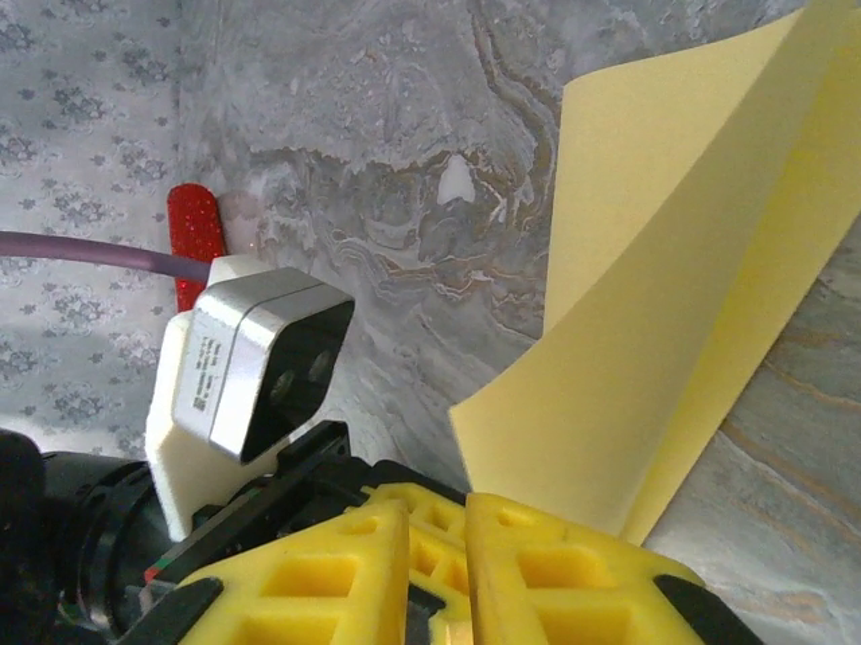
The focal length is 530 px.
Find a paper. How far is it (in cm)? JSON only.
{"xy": [709, 167], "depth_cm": 11.4}
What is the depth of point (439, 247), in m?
0.20
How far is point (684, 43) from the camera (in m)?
0.12
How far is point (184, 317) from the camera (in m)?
0.12
